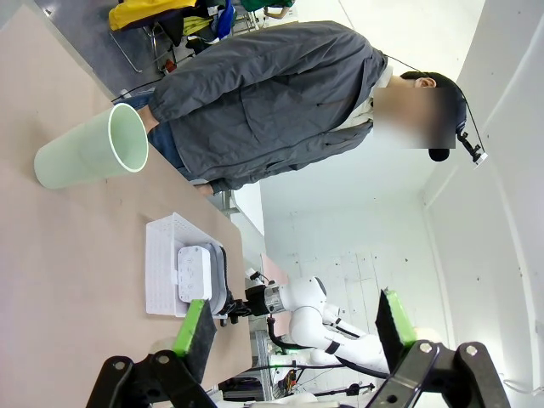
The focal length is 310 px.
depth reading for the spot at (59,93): 377 mm
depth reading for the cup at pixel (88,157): 307 mm
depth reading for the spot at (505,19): 1470 mm
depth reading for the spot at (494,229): 2226 mm
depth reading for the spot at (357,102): 737 mm
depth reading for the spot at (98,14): 1569 mm
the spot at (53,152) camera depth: 314 mm
